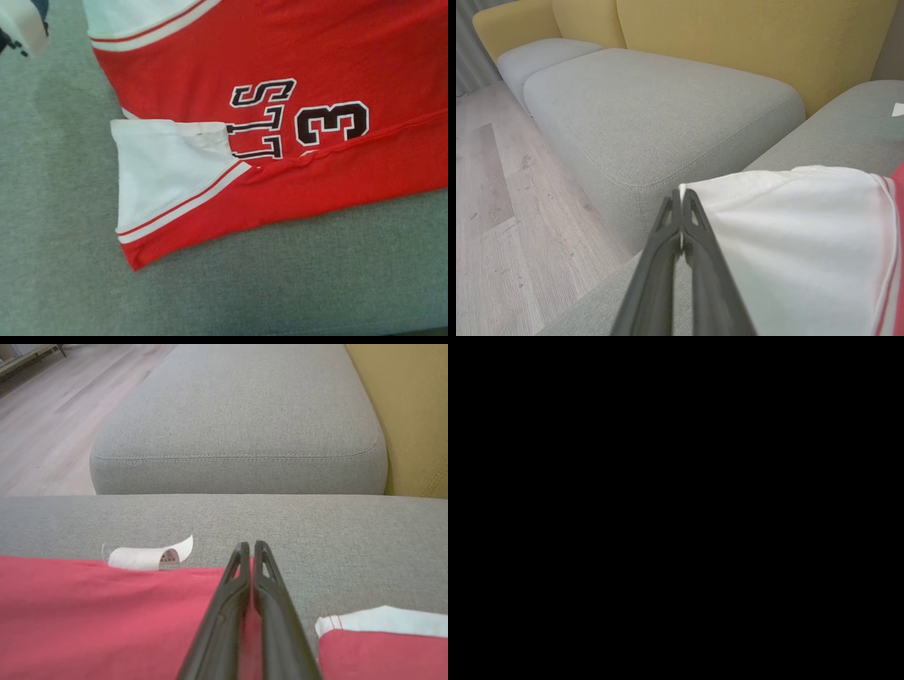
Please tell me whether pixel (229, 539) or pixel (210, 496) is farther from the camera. pixel (210, 496)
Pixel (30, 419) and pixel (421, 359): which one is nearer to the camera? pixel (421, 359)
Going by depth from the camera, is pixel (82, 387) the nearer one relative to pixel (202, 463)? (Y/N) N
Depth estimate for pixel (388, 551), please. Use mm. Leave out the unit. 186
